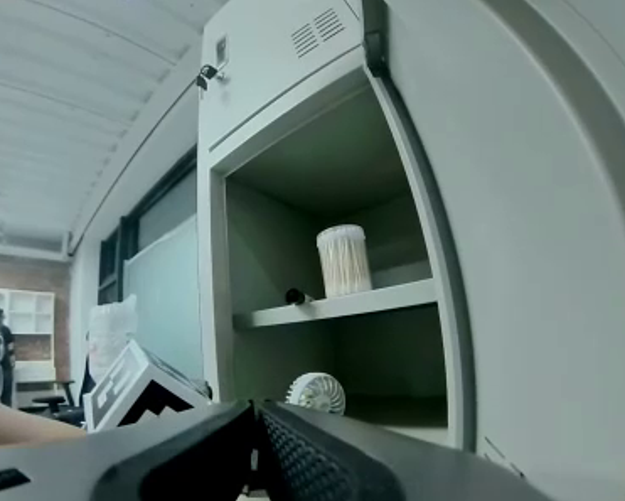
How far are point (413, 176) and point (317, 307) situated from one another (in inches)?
6.53

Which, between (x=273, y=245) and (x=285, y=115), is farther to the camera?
(x=273, y=245)

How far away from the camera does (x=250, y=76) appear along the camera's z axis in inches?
12.87

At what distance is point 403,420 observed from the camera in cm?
40.2

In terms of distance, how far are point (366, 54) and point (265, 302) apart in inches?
14.22

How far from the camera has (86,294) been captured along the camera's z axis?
8.027ft

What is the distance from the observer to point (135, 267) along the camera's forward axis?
2.13 m

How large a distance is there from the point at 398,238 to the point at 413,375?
12.13 inches

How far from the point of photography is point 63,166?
1712mm

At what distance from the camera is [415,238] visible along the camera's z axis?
0.58m

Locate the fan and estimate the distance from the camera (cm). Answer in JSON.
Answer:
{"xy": [314, 393], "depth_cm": 23.6}

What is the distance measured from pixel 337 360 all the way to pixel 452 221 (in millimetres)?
529

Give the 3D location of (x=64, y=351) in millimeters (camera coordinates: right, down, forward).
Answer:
(-3503, 1439, 2411)

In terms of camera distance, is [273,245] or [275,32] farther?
[273,245]

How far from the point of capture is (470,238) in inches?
5.91

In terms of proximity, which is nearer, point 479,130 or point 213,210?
point 479,130

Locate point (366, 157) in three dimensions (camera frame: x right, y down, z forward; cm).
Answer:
(9.4, -15.7, 43.1)

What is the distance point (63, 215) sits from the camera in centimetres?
235.8
